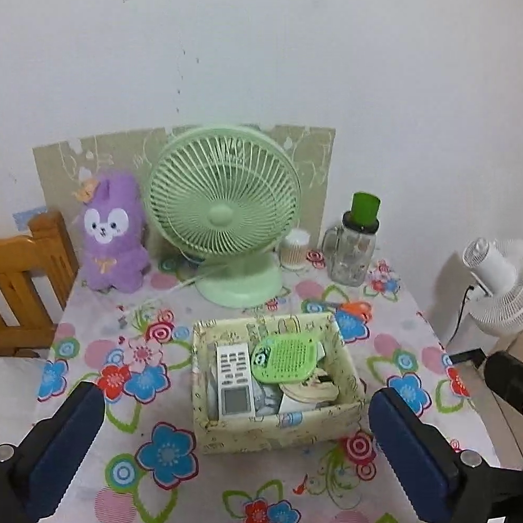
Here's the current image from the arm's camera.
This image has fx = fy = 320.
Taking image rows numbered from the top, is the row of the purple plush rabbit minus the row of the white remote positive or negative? negative
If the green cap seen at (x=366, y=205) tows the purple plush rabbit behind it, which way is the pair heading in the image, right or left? right
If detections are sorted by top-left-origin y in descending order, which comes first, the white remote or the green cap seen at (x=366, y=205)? the white remote
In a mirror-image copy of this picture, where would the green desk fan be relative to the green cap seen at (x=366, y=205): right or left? right
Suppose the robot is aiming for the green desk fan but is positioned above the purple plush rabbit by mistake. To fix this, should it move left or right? right
